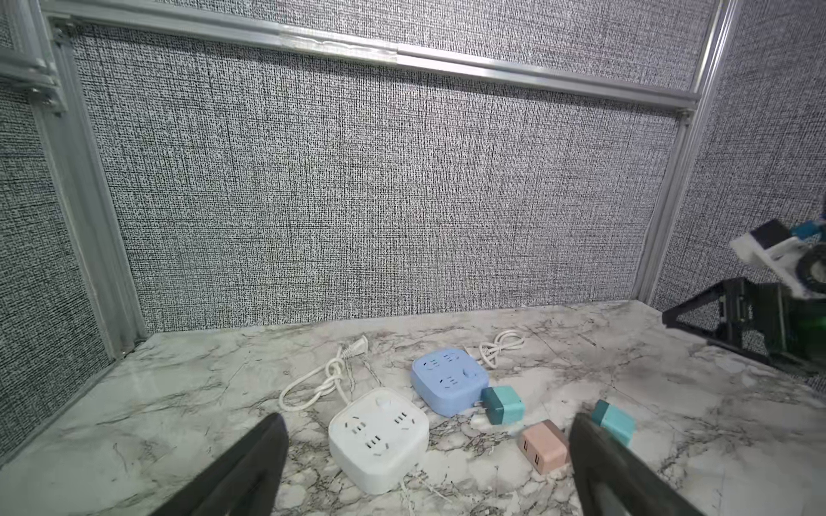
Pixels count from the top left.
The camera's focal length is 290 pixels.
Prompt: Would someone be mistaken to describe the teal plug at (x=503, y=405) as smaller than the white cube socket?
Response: no

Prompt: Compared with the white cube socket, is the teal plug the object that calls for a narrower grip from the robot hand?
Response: yes

